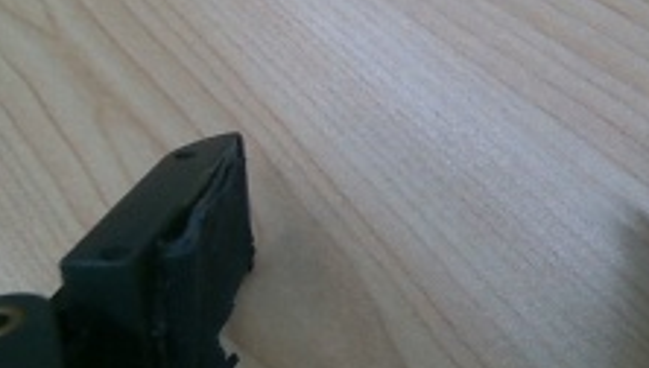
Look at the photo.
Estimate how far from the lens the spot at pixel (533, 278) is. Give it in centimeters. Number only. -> 10.1
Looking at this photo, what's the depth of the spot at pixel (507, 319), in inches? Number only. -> 3.9
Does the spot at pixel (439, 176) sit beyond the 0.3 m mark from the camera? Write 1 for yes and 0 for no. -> 0
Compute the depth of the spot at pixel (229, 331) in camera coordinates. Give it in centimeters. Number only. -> 10.5
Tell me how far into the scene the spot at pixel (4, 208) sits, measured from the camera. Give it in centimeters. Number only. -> 11.8
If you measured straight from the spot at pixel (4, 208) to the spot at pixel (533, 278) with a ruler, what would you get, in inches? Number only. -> 3.6
